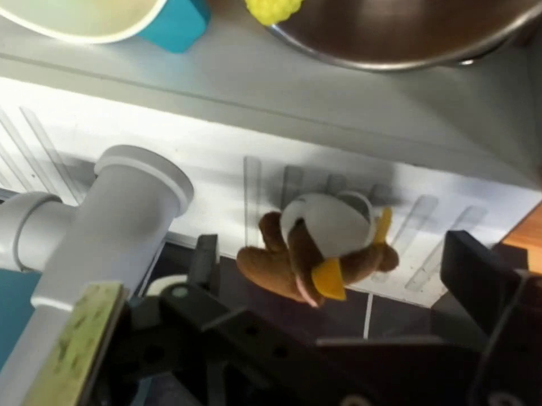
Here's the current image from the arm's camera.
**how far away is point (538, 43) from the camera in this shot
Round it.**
17 centimeters

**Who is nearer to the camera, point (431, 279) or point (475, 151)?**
point (475, 151)

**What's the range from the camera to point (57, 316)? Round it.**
16 centimeters

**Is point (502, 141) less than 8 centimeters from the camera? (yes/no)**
no

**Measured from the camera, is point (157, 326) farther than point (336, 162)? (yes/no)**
no

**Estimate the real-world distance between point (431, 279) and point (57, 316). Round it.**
17 centimeters

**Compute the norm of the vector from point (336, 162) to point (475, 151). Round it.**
5 centimeters

